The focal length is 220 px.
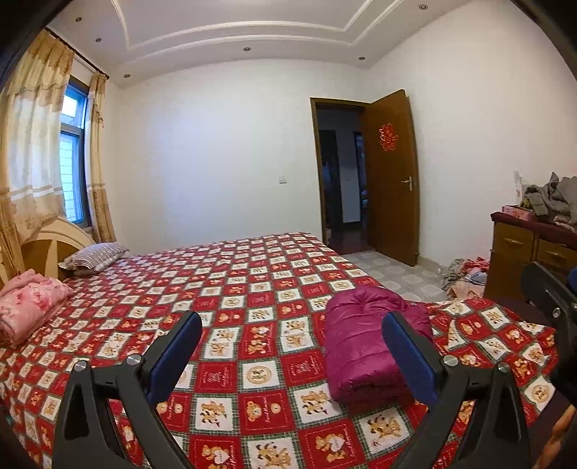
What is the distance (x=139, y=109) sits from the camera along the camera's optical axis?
180.5 cm

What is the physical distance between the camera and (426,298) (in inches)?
63.00

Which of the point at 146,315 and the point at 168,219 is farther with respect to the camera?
the point at 168,219

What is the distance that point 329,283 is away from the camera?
80.5 cm

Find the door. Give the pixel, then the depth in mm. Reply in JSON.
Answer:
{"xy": [391, 176], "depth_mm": 2393}

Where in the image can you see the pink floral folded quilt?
[29,306]

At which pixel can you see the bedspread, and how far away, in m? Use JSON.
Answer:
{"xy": [231, 288], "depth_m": 0.844}

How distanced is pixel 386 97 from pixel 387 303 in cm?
259.8

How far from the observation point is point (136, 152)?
1.94 metres

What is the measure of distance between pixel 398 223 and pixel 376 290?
225.5 cm

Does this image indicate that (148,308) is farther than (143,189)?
No

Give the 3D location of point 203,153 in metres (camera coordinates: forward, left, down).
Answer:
(2.174, 0.969, -1.065)

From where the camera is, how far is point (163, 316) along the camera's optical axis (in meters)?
0.65

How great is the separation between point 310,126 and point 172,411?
2761 mm

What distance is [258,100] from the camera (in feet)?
7.05

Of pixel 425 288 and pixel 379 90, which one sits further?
pixel 379 90

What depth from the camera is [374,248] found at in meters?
3.10

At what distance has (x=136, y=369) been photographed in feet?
0.20

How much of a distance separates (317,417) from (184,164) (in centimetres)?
253.6

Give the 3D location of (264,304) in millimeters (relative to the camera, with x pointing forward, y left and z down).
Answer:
(718, 88, 182)

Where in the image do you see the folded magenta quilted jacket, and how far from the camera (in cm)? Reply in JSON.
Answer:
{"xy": [360, 346], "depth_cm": 35.9}
